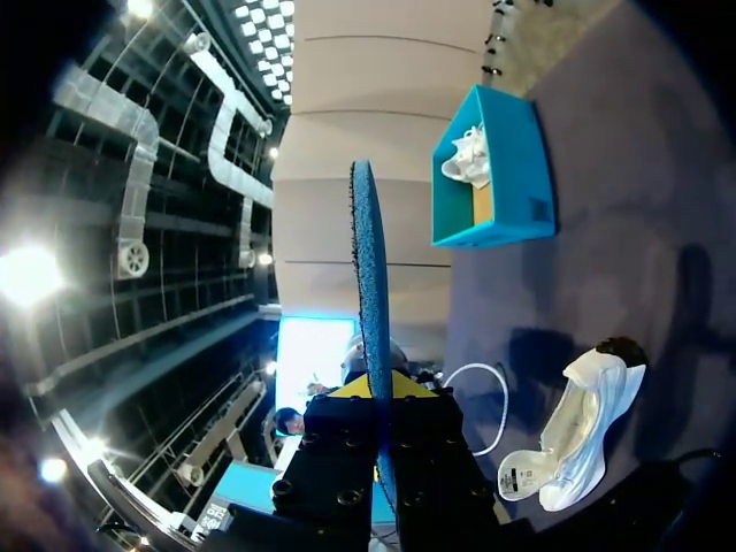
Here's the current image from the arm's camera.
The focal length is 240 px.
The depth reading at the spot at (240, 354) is 4.74 m.
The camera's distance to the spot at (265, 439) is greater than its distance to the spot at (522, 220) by 4.19 m.
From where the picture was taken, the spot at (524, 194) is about 0.34 m away.
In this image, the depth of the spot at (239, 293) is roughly 5.01 m.
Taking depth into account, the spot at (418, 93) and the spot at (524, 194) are 2.04 m apart.
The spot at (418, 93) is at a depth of 1.67 m.
